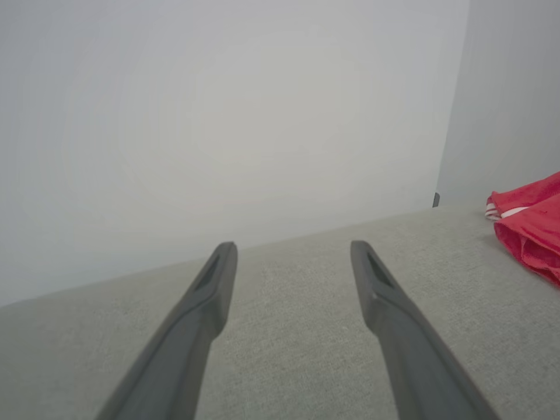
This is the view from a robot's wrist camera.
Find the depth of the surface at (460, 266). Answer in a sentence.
From the look of it, the surface at (460, 266) is 0.301 m from the camera.
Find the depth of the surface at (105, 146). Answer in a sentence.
From the look of it, the surface at (105, 146) is 0.483 m from the camera.
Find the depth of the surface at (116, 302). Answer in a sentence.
From the look of it, the surface at (116, 302) is 0.324 m from the camera.
